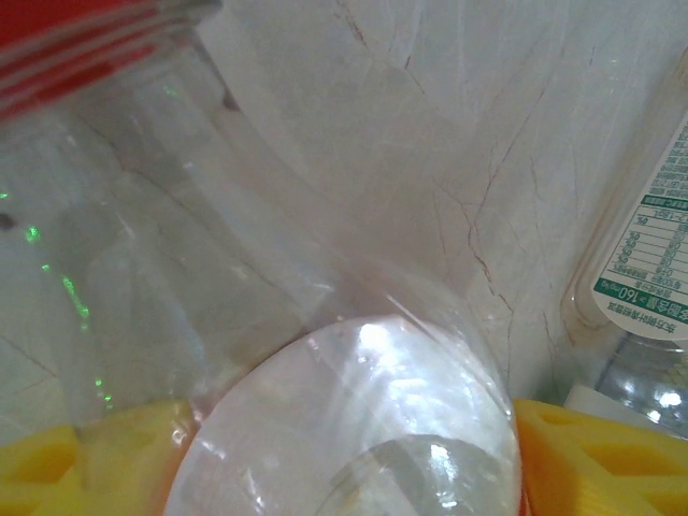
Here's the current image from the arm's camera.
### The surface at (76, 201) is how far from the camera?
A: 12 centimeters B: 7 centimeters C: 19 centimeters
B: 7 centimeters

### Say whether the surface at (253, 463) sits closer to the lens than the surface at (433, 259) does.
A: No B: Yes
B: Yes

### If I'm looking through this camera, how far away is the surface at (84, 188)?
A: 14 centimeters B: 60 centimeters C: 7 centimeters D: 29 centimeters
C: 7 centimeters

